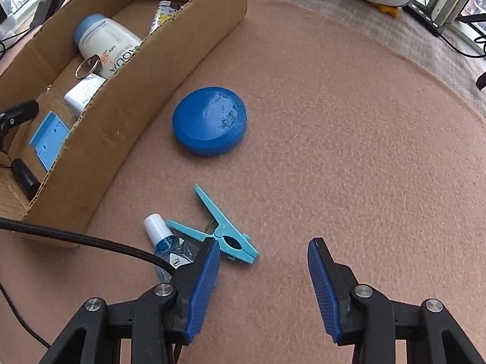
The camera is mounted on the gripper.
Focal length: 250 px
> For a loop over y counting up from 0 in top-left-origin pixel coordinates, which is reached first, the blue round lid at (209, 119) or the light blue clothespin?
the blue round lid
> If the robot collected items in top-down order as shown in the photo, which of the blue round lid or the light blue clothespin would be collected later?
the light blue clothespin
